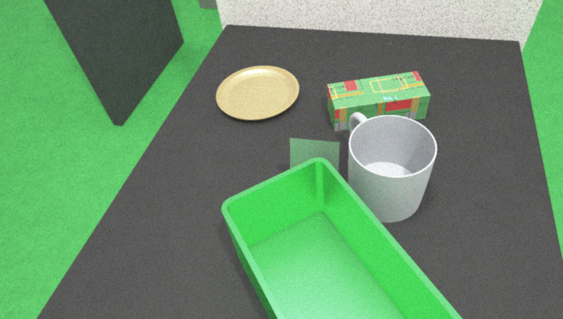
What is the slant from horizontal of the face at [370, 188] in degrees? approx. 89°
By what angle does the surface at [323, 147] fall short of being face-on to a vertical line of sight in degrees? approx. 71°
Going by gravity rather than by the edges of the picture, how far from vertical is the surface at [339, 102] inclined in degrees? approx. 90°
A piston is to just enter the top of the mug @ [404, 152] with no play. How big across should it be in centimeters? approx. 9.0 centimeters
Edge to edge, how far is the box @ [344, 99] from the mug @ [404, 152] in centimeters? approx. 3.2 centimeters
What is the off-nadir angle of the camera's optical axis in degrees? approx. 42°
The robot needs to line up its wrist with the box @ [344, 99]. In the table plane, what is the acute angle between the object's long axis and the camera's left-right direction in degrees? approx. 6°
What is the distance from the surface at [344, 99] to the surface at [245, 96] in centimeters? approx. 17.3 centimeters
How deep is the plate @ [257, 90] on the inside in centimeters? approx. 0.9 centimeters
